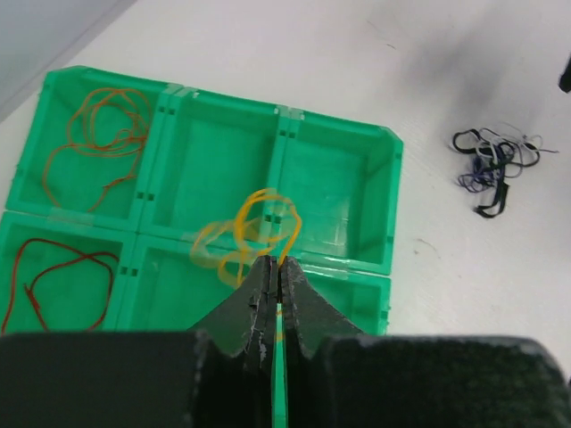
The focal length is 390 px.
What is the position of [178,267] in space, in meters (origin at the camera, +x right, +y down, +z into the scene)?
(-0.116, 0.058, 0.420)

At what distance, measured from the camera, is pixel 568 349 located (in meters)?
0.46

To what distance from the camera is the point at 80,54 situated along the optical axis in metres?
0.47

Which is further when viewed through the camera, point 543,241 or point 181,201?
point 543,241

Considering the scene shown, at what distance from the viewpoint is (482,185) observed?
49.0 cm

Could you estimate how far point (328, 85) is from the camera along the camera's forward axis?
1.627ft

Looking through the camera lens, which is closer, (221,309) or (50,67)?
(221,309)

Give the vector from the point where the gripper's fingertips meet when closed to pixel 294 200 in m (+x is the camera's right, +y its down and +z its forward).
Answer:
(0.013, -0.036, 0.306)

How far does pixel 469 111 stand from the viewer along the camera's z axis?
511 mm

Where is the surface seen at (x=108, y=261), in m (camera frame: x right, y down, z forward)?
(-0.190, 0.051, 0.414)

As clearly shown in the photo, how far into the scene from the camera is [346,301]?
1.427 ft

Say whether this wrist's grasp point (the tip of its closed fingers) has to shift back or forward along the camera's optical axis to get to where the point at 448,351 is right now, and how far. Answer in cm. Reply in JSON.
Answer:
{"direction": "back", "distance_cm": 11.7}

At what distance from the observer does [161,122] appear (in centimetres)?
37.4

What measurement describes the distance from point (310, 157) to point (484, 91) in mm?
262

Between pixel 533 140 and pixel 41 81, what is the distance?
0.63m

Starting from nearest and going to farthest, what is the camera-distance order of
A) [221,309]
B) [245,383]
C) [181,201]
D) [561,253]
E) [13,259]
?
[245,383] < [221,309] < [13,259] < [181,201] < [561,253]

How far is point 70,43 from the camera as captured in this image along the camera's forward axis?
18.55 inches

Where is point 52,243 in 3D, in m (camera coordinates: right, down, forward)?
(-0.243, 0.031, 0.399)

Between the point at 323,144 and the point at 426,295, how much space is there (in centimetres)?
21.6

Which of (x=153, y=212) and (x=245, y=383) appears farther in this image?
(x=153, y=212)

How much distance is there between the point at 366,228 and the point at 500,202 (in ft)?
0.61

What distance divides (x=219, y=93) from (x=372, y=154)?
7.94 inches

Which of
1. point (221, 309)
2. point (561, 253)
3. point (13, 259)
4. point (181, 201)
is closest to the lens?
point (221, 309)

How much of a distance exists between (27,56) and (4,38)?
36 mm

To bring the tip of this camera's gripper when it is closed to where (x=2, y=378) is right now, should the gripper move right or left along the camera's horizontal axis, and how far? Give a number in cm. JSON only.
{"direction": "left", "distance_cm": 2.1}

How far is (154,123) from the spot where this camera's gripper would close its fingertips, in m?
0.28

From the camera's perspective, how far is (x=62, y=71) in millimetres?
386
